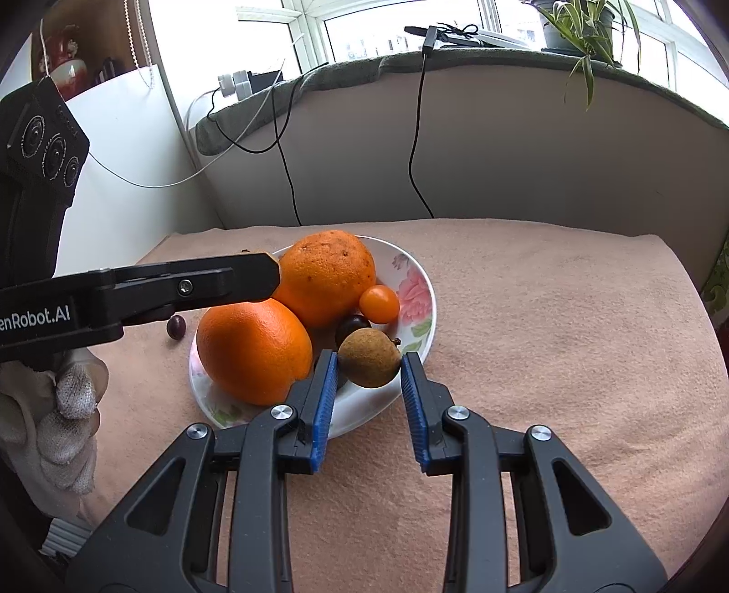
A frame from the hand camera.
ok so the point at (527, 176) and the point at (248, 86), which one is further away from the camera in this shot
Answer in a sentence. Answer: Of the pair the point at (527, 176) and the point at (248, 86), the one farther out is the point at (248, 86).
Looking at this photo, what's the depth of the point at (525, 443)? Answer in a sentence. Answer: In this image, the depth of the point at (525, 443) is roughly 6.3 cm.
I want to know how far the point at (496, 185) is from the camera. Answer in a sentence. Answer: The camera is separated from the point at (496, 185) by 35.3 cm.
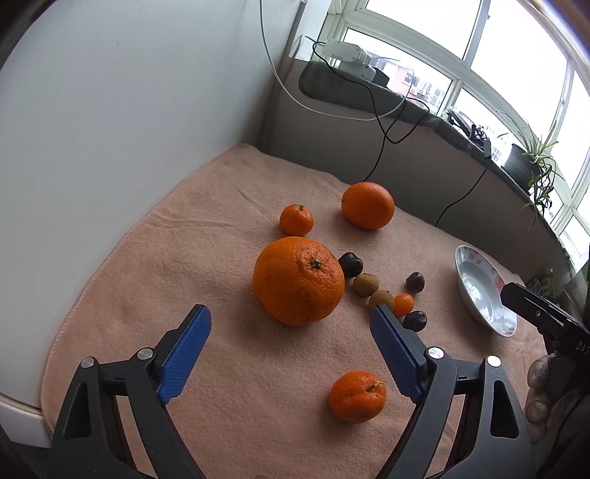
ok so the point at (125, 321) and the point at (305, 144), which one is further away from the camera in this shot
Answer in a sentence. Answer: Of the pair the point at (125, 321) and the point at (305, 144), the one farther out is the point at (305, 144).
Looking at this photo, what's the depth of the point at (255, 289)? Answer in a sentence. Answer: In this image, the depth of the point at (255, 289) is roughly 16.6 cm.
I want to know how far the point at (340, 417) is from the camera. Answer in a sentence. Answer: The camera is separated from the point at (340, 417) by 11.8 cm.
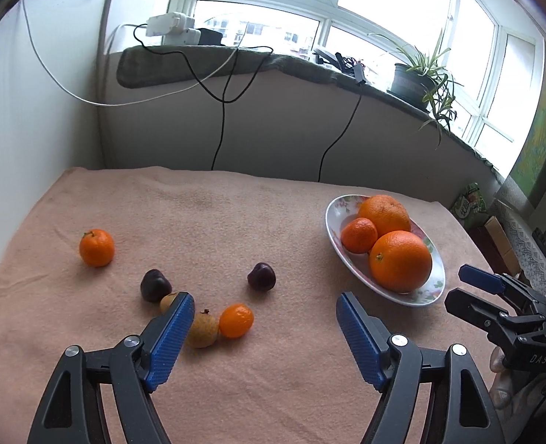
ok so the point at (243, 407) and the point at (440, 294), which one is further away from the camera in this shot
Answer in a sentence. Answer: Of the pair the point at (243, 407) and the point at (440, 294), the one farther out is the point at (440, 294).
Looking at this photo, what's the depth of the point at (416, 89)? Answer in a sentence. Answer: In this image, the depth of the point at (416, 89) is roughly 45.1 cm.
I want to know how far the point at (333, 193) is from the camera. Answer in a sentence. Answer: The camera is separated from the point at (333, 193) by 35.8 cm.
